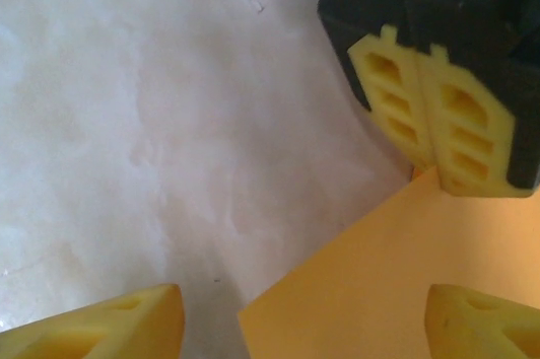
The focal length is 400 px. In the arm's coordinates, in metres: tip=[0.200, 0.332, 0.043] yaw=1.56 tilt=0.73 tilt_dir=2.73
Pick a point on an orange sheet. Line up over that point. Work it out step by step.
Orange sheet: at (336, 328)
Going straight down, the gripper lands at: (272, 289)
Offset right in the picture ≈ 0.021 m
Offset up in the picture ≈ -0.012 m
Picture right, in the arm's axes = (cos(yaw), sin(yaw)) = (cos(1.56), sin(1.56)) = (0.011, 1.000)
Picture up, in the arm's axes = (-sin(yaw), cos(yaw)) = (-1.000, 0.011)
Move = offset right * picture right + offset up * picture up = 0.021 * (0.011, 1.000) + (-0.012) * (-1.000, 0.011) = (0.012, 0.021) m
New position = tip + move = (0.200, 0.332) + (0.012, 0.021) = (0.212, 0.353) m
Length of the move = sqrt(0.012^2 + 0.021^2) = 0.024 m
Already lined up (within 0.02 m)? 0.024 >= 0.02, so no
